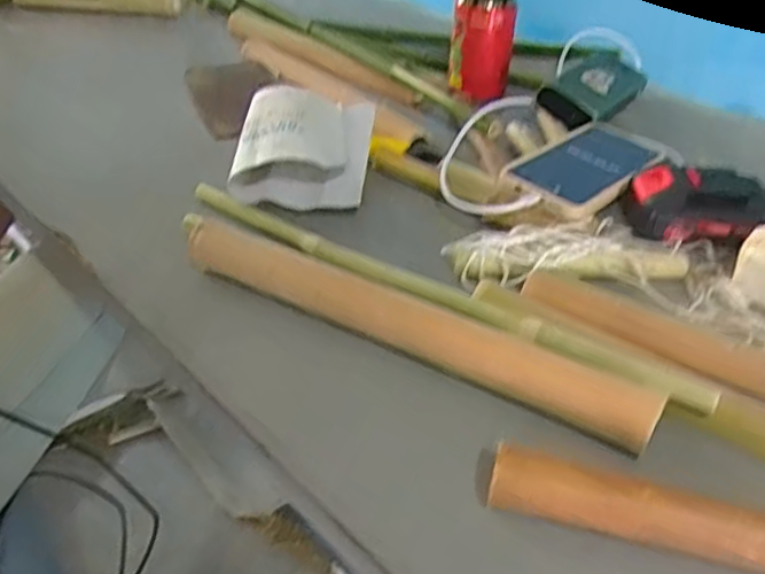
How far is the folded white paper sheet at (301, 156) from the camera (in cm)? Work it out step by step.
Edge pixels: (237, 141), (368, 163)
Physical size ≈ 11.5 cm
Size in the image = √((368 - 237)² + (163 - 141)²) = 133 px
Focal length ≈ 720 px
Depth = focal length · physical size / size in the image = 720 · 11.5 / 133 = 62.3 cm
